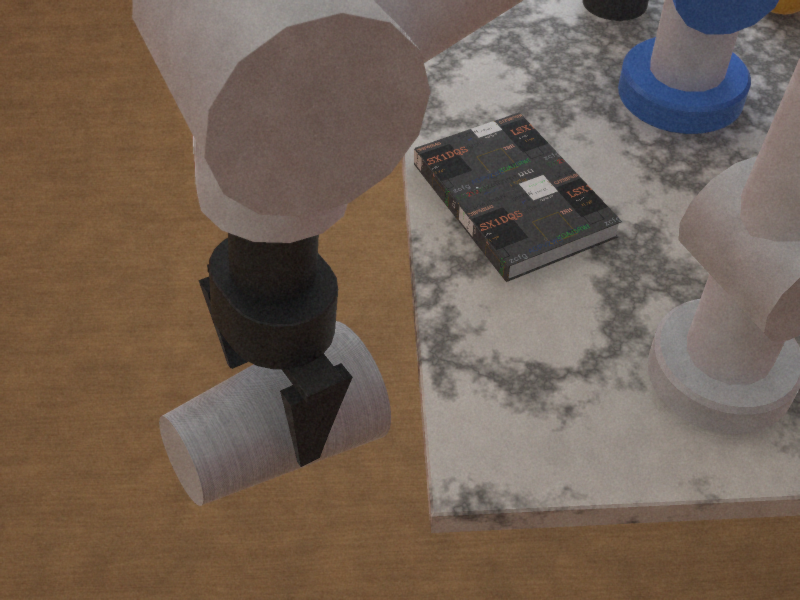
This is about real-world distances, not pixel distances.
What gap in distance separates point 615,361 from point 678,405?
0.068 m

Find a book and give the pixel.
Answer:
[515,195]

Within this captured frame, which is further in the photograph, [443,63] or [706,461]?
[443,63]

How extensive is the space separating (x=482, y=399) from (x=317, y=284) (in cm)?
33.5

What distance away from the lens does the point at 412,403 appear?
161.6 centimetres

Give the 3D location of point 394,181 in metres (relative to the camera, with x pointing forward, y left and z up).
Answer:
(1.973, 0.011, 0.243)

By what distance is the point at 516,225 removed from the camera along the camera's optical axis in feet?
2.837

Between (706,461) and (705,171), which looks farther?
(705,171)

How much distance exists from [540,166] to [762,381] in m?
0.298

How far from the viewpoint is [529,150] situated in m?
0.931

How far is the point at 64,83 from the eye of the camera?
2.188m

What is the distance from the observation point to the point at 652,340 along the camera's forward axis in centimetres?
80.6

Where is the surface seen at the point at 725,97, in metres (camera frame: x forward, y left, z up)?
(0.961, -0.325, 0.202)

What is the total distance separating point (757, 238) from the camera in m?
0.631

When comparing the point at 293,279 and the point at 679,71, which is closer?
the point at 293,279

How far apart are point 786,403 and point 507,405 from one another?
21.0 centimetres

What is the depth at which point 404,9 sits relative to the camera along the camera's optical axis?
0.349 m

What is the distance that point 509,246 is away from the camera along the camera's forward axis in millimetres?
848
